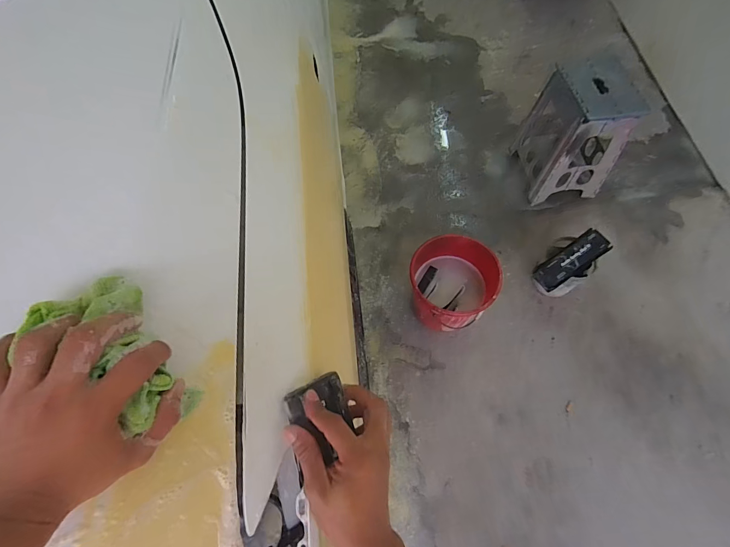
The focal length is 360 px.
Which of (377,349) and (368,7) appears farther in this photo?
(368,7)

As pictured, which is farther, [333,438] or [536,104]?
[536,104]

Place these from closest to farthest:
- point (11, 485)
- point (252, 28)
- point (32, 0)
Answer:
point (11, 485)
point (32, 0)
point (252, 28)

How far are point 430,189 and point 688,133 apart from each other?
4.867 ft

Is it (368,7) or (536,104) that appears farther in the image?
(368,7)

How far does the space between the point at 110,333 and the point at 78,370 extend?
0.029 meters

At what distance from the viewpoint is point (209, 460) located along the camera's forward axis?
12.54 inches

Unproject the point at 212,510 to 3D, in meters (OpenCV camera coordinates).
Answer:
(-0.131, 0.206, 0.314)

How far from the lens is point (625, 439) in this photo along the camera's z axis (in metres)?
1.099

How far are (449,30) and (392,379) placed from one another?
196.8 centimetres

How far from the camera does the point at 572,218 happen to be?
1549 mm

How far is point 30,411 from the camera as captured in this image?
0.237m

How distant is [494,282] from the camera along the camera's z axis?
1082mm

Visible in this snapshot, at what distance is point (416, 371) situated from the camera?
1183mm

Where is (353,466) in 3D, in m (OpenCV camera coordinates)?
(-0.009, 0.169, 0.311)

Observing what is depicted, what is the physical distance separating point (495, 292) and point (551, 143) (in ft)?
2.704

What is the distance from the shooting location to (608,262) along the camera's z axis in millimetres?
1402

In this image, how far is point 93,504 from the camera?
0.279 meters

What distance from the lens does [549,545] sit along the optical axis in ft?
3.133

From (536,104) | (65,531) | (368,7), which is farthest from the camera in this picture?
(368,7)

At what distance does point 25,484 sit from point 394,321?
107.7 cm

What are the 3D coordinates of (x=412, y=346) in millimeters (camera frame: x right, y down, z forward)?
(168, 249, 1224)

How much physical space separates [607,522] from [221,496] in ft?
3.888
